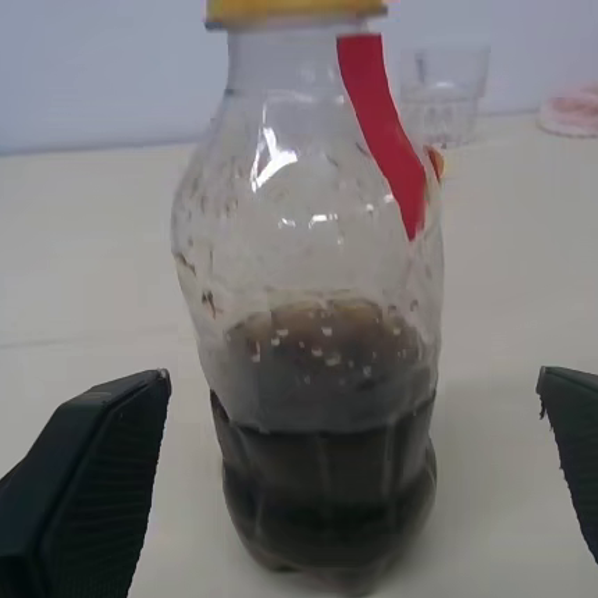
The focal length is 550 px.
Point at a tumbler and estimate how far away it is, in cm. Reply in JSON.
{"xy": [445, 92], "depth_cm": 47.8}
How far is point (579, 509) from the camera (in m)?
0.088
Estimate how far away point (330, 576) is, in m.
0.149
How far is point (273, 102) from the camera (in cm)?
10.5
